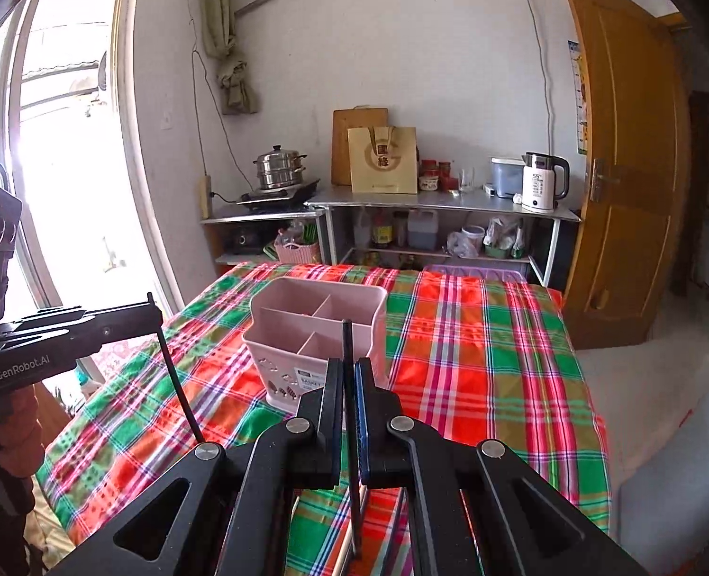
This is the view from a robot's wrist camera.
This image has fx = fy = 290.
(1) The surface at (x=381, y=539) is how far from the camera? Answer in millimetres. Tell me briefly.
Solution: In camera coordinates, the surface at (x=381, y=539) has a depth of 194 mm.
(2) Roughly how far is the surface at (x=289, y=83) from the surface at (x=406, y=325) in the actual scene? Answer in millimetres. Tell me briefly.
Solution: The estimated distance from the surface at (x=406, y=325) to the surface at (x=289, y=83) is 1630 mm.
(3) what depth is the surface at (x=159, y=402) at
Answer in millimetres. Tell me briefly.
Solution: Measured from the camera, the surface at (x=159, y=402) is 344 mm away.
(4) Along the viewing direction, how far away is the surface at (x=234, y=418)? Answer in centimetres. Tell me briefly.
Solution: The surface at (x=234, y=418) lies at roughly 33.0 cm from the camera.
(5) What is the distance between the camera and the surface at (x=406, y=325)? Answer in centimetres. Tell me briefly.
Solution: The range from the camera to the surface at (x=406, y=325) is 47.9 cm.
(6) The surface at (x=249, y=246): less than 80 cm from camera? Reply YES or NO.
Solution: NO
